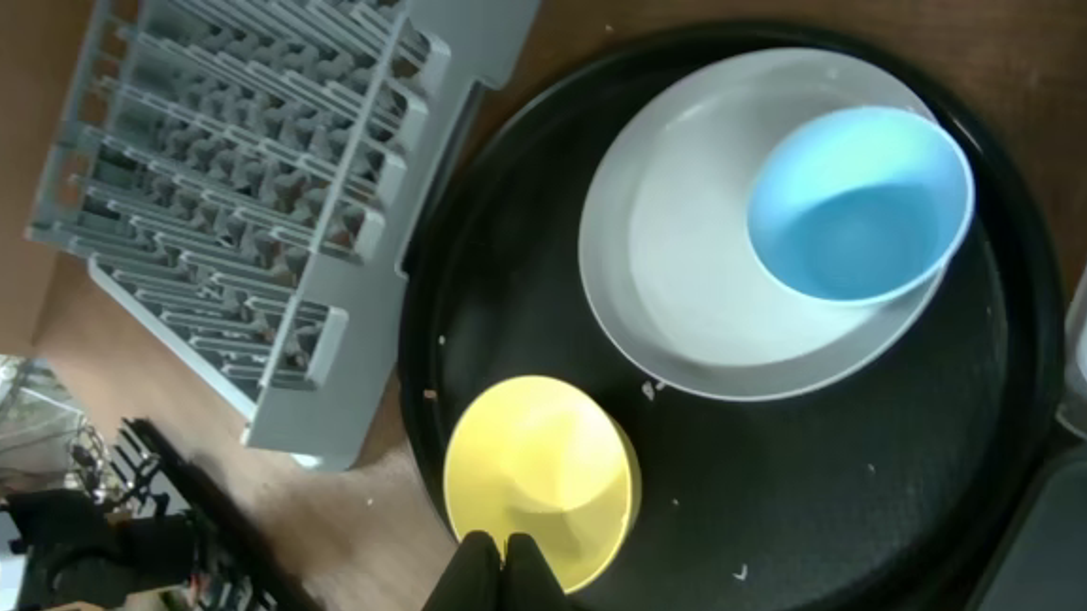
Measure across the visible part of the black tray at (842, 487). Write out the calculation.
Real size ≈ 35.6 cm
Edge pixels: (498, 134), (985, 552)
Size in pixels = √((985 - 498)² + (552 - 134)²) = 642 px
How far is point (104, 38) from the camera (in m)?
0.67
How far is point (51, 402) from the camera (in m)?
2.19
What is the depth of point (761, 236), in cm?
25.8
